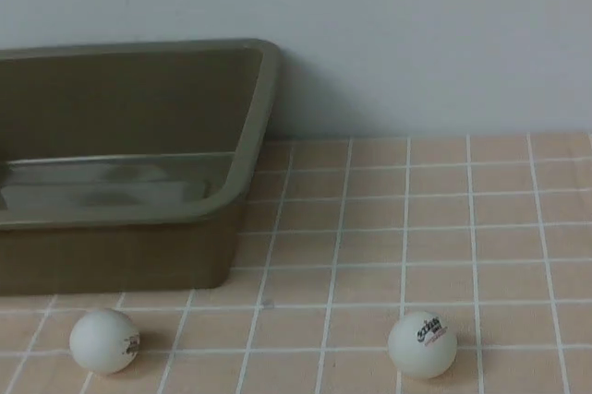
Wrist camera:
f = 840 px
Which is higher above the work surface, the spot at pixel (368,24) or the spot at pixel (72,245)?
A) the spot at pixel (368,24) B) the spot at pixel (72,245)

A) the spot at pixel (368,24)

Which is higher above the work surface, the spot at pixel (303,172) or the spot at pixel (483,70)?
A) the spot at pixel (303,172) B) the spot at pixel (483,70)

B) the spot at pixel (483,70)

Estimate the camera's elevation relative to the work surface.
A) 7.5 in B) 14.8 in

B) 14.8 in

